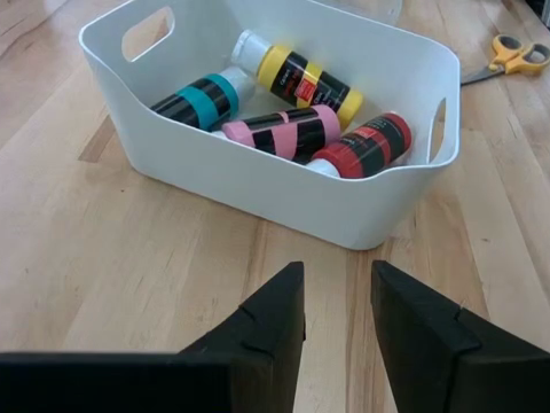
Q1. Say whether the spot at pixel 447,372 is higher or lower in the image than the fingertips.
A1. The spot at pixel 447,372 is lower in the image.

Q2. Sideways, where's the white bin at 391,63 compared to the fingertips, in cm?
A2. Around 4.9 cm to the right.

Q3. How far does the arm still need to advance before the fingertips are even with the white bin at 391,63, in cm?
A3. Roughly 18.5 cm ahead of the tips.

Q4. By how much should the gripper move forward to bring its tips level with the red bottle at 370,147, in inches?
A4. Approx. 5.3 in.

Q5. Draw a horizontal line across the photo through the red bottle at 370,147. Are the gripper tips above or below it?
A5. The gripper tips appear below the red bottle at 370,147 in the photo.

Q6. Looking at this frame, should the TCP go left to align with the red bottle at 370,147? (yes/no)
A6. no

